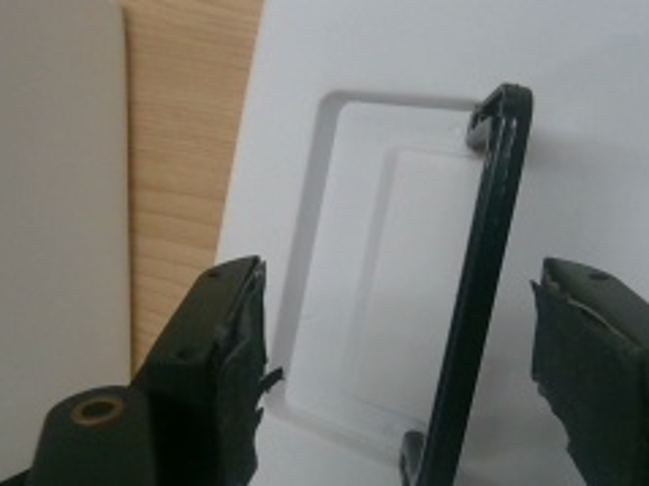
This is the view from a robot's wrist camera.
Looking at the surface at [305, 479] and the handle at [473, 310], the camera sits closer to the handle at [473, 310].
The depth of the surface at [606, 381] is 7.8cm.
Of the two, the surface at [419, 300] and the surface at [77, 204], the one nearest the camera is the surface at [419, 300].
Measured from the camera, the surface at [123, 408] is 7.1cm away.
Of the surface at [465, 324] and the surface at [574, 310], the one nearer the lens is the surface at [574, 310].
